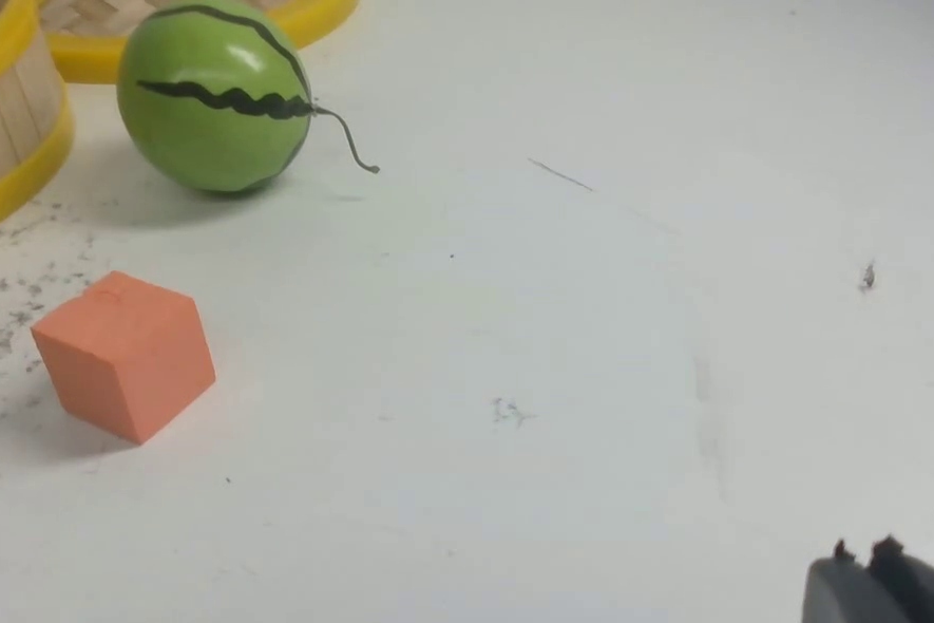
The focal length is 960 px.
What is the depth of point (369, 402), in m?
0.32
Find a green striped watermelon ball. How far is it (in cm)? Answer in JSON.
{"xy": [212, 100], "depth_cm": 36.3}
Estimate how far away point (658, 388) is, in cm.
31.8
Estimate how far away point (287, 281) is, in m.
0.37
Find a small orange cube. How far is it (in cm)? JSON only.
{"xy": [126, 354], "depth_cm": 28.5}
